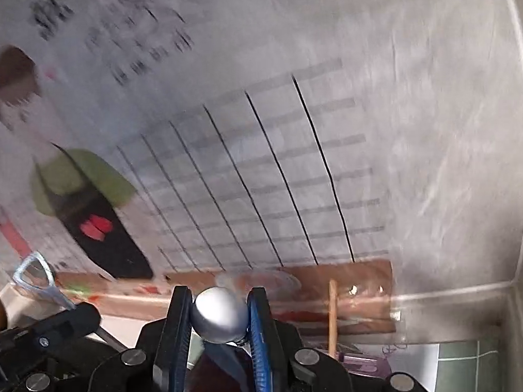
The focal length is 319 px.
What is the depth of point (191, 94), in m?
0.260
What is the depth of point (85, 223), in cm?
46.6
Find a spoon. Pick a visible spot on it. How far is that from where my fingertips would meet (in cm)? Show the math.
Where the fingertips would meet: pixel (222, 302), depth ≈ 12.9 cm
Spoon: pixel (220, 313), depth ≈ 11.1 cm
Ahead = object depth − fingertip depth = 11.1 − 12.9 = -1.8 cm
Right of the fingertips ≈ -0.1 cm
Down from the fingertips ≈ -0.1 cm
Straight-line distance = √(ahead² + right² + down²) = √((-1.8)² + (-0.1)² + (-0.1)²) = 1.8 cm
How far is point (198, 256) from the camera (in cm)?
39.9
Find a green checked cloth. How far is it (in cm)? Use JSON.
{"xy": [468, 375], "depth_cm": 22.1}
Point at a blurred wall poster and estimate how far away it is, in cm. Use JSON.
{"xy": [272, 71], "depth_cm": 22.1}
